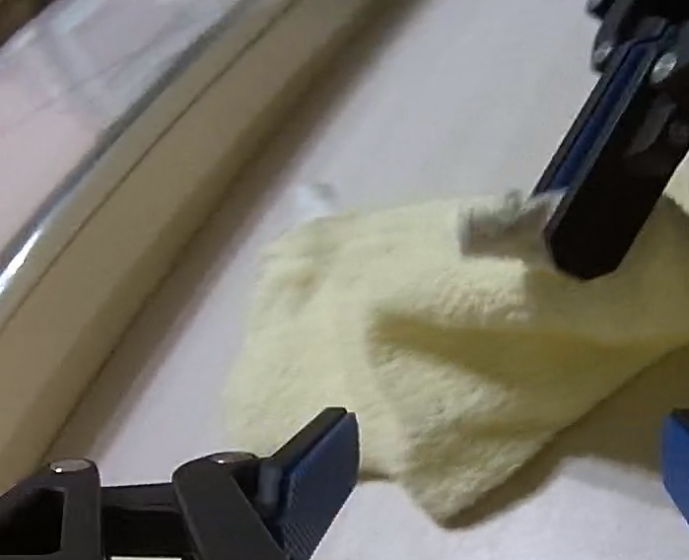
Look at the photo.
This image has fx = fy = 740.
Q: Is the point at x=133, y=34 further back in the scene than the point at x=558, y=58?
Options: Yes | No
A: Yes
Q: Find the distance between the point at x=77, y=227 and the camera.
Options: 88.0 centimetres | 190.2 centimetres | 411.0 centimetres | 40.7 centimetres
A: 40.7 centimetres
Q: Which is closer: the point at x=530, y=397, the point at x=4, y=254?
Options: the point at x=4, y=254 | the point at x=530, y=397
A: the point at x=530, y=397
Q: Need depth of the point at x=65, y=126 from the camera.
Options: 23.8 centimetres | 47.6 centimetres
A: 47.6 centimetres
